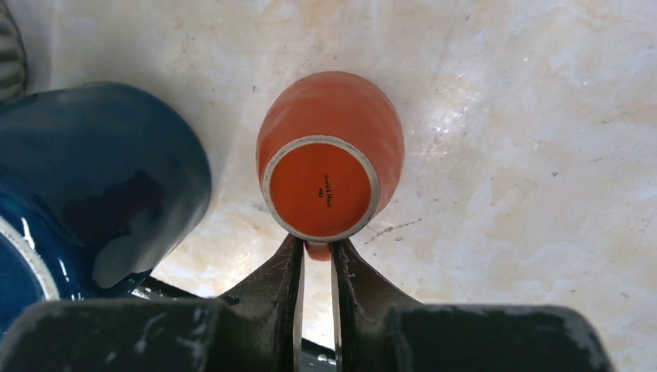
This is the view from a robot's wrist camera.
- Does the gap between the lens and the blue mug near 101,178 exceed 5 centimeters?
= Yes
- Using depth, how far is the blue mug near 101,178 from the point at 171,296, in centimetres?
= 12.4
- Depth to the orange mug near 331,139, please. [centimetres]
= 10.4
- Depth to the point at 171,296, please. [centimetres]
= 21.0
